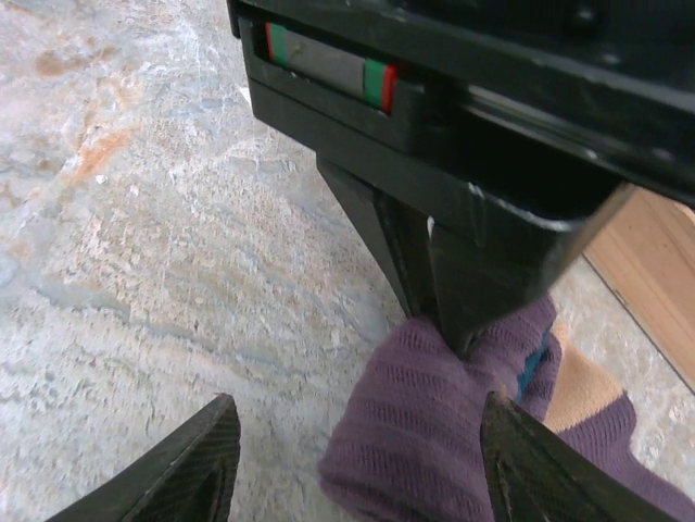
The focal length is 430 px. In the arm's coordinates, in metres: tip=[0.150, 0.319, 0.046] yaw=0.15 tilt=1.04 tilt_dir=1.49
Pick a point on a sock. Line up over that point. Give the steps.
Sock: pixel (402, 461)
Going straight down, the gripper lands at: (329, 433)
Error right in the picture ≈ 0.015 m
Error up in the picture ≈ -0.008 m
Picture right, in the arm's axes = (cos(yaw), sin(yaw)) = (cos(0.15), sin(0.15)) = (0.989, 0.149)
Picture up, in the arm's axes = (-sin(yaw), cos(yaw)) = (-0.149, 0.989)
Move = error right × picture right + error up × picture up = 0.015 × (0.989, 0.149) + (-0.008) × (-0.149, 0.989) = (0.016, -0.006) m
New position = tip + move = (0.150, 0.319) + (0.016, -0.006) = (0.166, 0.313) m
Distance to move = √(0.016² + (-0.006)²) = 0.017 m
Lined up before moving (within 0.02 m)? 0.017 < 0.02, so yes
